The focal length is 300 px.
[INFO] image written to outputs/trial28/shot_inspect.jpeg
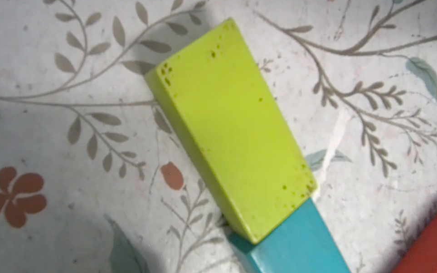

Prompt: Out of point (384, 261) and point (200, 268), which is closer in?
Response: point (200, 268)

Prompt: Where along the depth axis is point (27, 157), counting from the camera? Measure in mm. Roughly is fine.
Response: 81 millimetres

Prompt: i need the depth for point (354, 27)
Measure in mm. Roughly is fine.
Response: 134 millimetres

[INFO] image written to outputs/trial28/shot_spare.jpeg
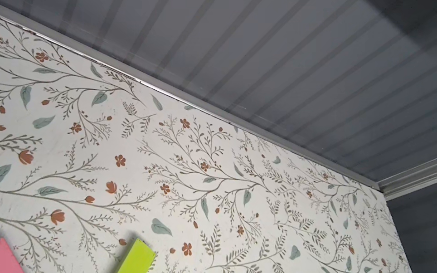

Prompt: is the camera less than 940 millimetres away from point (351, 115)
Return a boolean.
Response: true

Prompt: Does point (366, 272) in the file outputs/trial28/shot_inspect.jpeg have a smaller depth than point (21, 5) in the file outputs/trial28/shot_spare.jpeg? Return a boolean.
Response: true

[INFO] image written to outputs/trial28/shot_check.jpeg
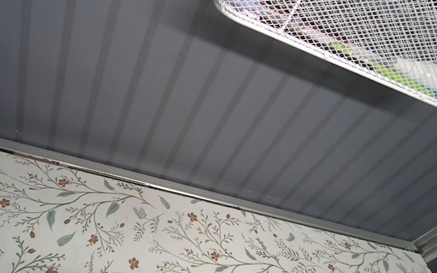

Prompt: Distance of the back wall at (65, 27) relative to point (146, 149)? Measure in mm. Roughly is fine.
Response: 250 millimetres

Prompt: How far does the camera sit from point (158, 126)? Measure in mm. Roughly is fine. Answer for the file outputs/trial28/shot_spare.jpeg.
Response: 469 millimetres

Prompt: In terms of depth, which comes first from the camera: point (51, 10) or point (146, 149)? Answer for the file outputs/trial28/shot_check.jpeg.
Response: point (51, 10)

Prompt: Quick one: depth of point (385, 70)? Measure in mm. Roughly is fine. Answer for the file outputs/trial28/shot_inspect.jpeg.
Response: 142 millimetres

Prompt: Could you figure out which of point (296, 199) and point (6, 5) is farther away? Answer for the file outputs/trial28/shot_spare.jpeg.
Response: point (296, 199)

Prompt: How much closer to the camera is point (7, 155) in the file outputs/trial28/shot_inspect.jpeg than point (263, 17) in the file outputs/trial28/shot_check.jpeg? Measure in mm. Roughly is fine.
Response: 236 millimetres

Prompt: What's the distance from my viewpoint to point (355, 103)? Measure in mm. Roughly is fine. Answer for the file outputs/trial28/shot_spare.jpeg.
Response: 646 millimetres

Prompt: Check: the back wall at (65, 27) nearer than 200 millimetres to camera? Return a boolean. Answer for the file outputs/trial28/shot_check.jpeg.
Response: false

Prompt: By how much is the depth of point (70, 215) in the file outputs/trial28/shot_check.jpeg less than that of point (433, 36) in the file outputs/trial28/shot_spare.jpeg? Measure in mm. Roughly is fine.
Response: 82 millimetres

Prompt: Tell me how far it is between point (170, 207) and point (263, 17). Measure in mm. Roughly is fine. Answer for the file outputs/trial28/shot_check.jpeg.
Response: 362 millimetres

